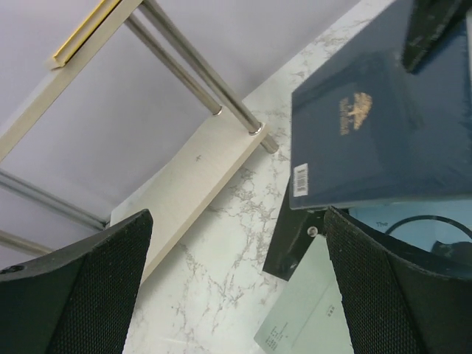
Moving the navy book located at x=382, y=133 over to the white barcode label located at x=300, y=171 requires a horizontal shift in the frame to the left.
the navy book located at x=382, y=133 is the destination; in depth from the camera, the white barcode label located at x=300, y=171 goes closer
